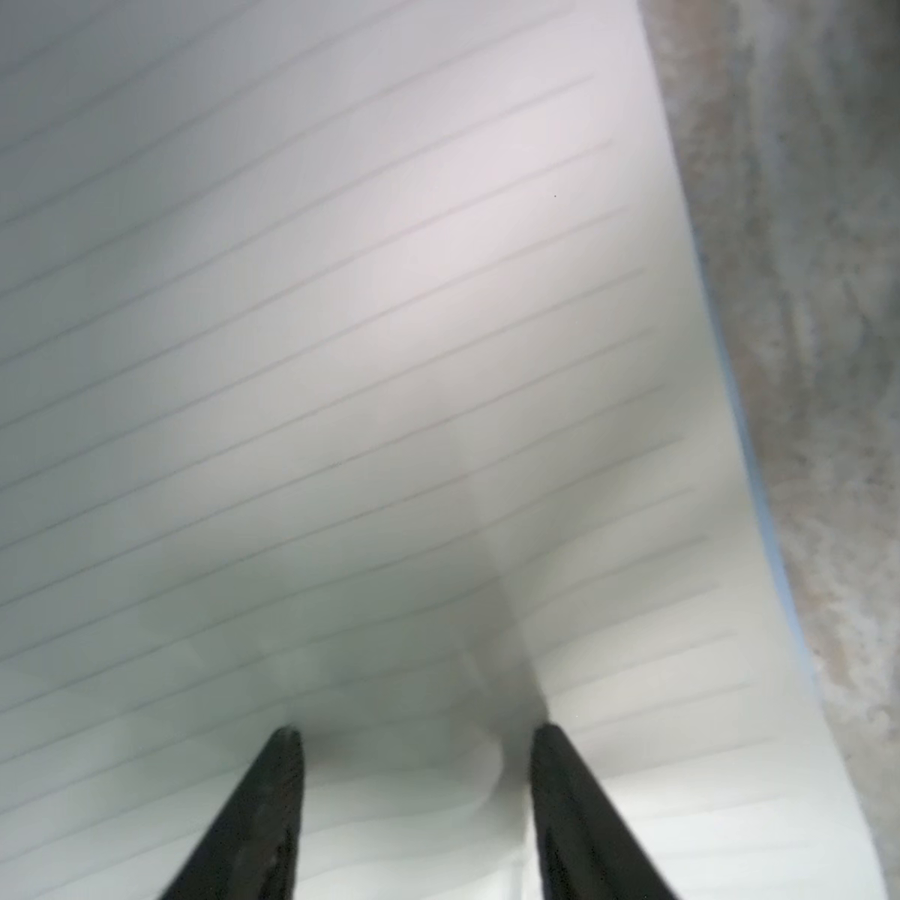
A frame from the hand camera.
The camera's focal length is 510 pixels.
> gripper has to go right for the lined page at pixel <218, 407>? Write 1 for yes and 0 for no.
0
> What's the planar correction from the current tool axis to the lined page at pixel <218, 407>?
left by 0.032 m, then up by 0.058 m
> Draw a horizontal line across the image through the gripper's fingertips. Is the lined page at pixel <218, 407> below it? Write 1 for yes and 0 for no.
0
